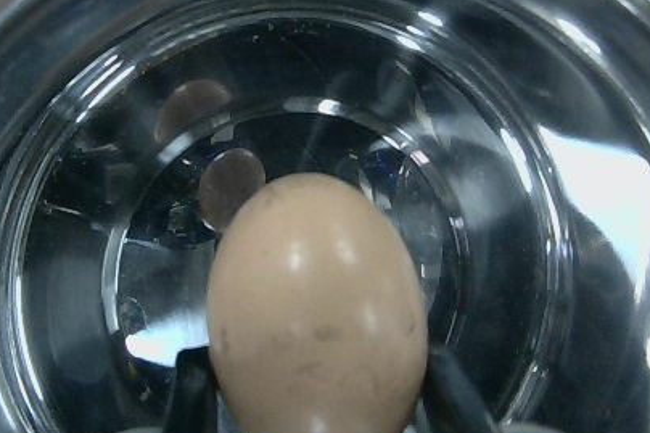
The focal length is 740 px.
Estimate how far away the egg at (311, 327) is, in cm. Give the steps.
True size ≈ 4.4 cm
Opposite edges: (208, 327), (425, 327)
Size in the image = 425 − 208 = 217 px
Distance from the camera = focal length × true size / size in the image = 740 × 4.4 / 217 = 15.0 cm
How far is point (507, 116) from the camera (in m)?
0.244
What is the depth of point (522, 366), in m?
0.258
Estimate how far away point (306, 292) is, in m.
0.142
